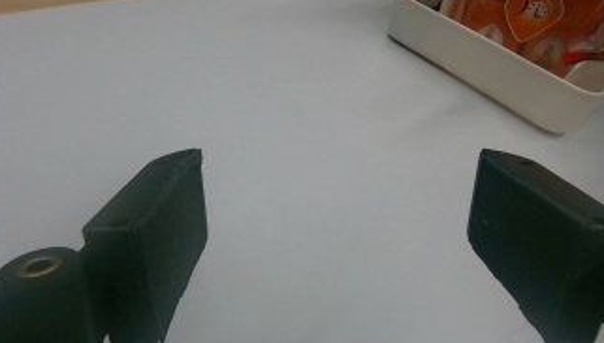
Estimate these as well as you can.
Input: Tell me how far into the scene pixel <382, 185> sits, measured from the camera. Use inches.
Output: Roughly 10.9in
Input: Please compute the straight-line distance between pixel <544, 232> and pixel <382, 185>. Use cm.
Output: Roughly 19.9cm
